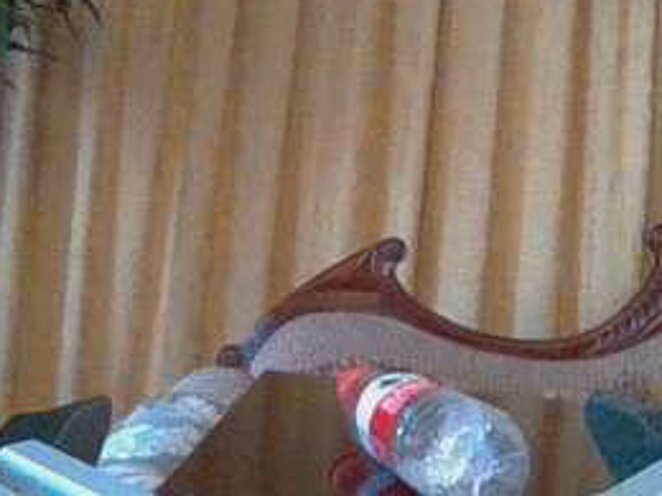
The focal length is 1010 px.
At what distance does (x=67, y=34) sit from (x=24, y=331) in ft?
2.66

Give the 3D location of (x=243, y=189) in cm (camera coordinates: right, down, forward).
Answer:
(-23.3, -15.7, 264.8)

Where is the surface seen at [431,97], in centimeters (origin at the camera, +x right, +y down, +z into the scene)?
(26.1, -39.2, 259.4)

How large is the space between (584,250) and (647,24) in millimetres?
600

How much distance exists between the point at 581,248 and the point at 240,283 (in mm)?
888

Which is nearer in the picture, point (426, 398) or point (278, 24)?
point (426, 398)

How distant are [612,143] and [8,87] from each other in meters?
1.59

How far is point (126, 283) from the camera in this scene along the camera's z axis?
105.54 inches

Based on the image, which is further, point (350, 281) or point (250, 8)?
point (250, 8)

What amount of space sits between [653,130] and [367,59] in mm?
748

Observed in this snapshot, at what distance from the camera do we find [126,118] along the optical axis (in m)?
2.65

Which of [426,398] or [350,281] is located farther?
[350,281]

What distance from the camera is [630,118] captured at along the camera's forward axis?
8.346 feet

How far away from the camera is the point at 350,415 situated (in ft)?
2.18

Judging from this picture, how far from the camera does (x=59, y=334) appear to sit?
2667 millimetres

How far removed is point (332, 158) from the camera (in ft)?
8.59

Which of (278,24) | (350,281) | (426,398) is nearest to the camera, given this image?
(426,398)

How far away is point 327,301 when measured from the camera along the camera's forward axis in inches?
82.61

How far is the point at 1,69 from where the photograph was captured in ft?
8.56

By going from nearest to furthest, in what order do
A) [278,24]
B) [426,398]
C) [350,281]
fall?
[426,398] → [350,281] → [278,24]

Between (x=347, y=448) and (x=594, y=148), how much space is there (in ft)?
6.57

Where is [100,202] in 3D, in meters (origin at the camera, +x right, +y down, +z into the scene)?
(-0.616, -0.124, 2.660)

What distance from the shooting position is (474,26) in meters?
2.58
